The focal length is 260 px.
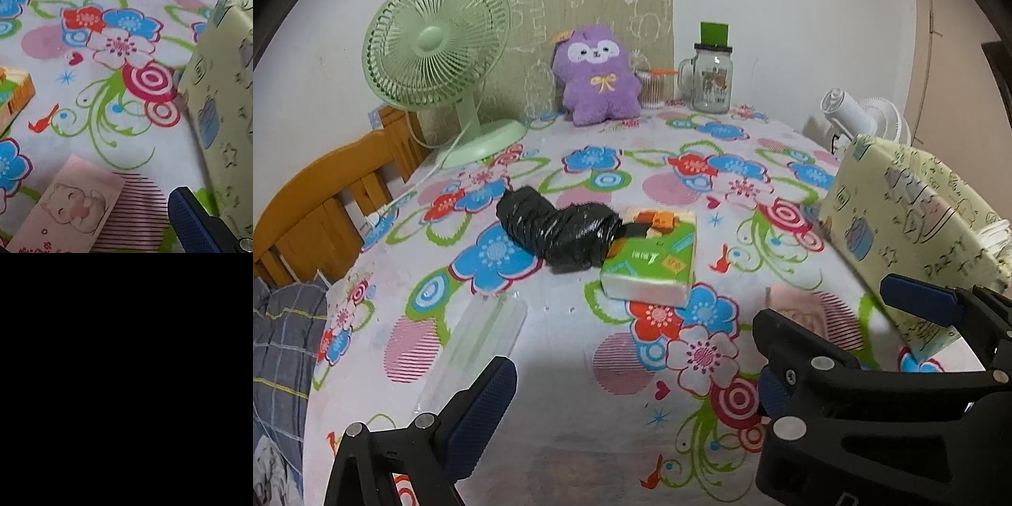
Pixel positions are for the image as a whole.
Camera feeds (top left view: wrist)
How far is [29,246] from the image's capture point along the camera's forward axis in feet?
0.405

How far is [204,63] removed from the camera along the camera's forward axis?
0.164 metres

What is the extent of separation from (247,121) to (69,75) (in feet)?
0.506

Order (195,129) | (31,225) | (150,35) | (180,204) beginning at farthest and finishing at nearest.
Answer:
(150,35), (195,129), (31,225), (180,204)

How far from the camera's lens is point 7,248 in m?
0.121

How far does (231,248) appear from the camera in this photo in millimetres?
76

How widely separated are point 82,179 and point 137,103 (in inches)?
3.24

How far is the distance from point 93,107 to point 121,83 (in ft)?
0.122

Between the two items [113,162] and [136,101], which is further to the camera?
[136,101]

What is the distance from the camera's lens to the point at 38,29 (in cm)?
26.5

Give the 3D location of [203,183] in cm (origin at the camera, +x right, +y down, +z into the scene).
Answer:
(5.3, 3.8, 17.2)

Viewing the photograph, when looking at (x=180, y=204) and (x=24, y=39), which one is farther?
(x=24, y=39)

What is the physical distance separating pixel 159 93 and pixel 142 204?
98mm

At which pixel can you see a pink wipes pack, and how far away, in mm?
(66, 228), 133 mm

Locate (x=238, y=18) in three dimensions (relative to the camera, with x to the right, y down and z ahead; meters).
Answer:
(0.062, -0.055, 0.122)

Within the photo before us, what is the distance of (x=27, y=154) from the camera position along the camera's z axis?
168 millimetres

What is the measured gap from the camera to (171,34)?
283 millimetres

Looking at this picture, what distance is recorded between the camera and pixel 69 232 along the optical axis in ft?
0.435
